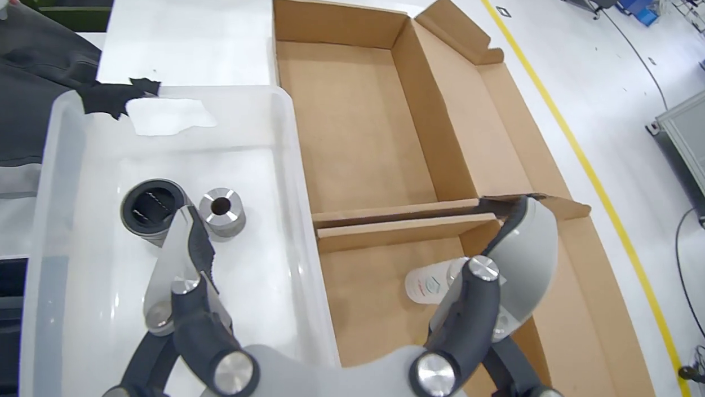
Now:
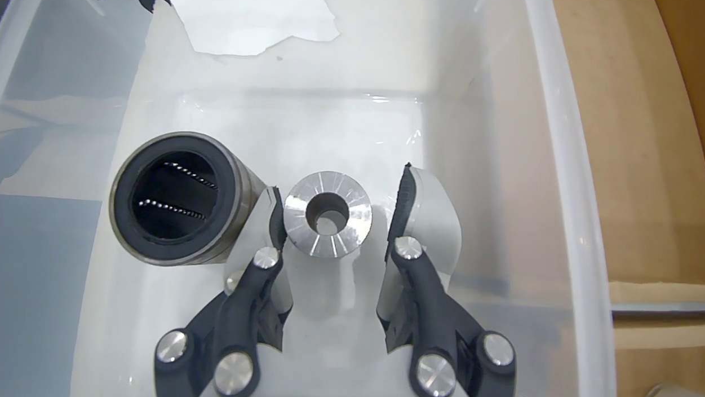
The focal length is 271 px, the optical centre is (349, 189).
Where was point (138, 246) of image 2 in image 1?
[135, 228]
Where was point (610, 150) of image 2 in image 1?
[371, 162]
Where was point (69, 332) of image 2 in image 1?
[62, 309]
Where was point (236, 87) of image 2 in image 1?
[159, 151]
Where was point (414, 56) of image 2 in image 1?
[259, 129]
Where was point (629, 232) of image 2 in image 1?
[383, 199]
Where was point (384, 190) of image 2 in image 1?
[255, 197]
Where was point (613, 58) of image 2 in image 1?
[373, 116]
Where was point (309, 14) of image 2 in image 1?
[202, 117]
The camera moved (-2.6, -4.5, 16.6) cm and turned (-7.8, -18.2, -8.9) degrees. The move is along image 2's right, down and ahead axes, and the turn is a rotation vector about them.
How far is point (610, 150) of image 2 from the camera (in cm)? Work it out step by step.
Match in image 1: (371, 162)
Lens distortion: too large to triangulate
Depth by eye ≈ 17.3 cm
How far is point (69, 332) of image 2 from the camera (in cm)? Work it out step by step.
Match in image 1: (62, 309)
Lens distortion: too large to triangulate
Depth by eye ≈ 14.3 cm
